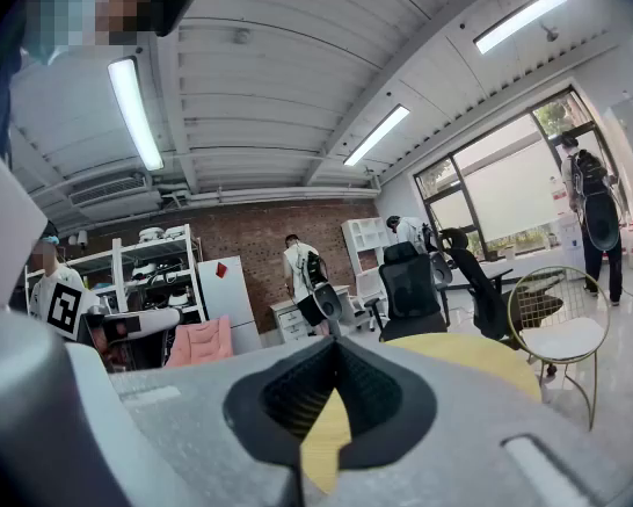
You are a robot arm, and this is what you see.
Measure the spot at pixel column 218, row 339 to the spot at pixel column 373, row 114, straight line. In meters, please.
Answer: 3.56 m
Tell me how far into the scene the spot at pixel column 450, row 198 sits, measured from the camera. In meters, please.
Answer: 2.98 m
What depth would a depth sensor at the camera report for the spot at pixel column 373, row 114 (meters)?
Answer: 2.05 m
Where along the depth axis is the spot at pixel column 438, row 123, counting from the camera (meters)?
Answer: 2.27 m
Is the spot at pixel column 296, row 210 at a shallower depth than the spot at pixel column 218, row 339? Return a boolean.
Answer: false
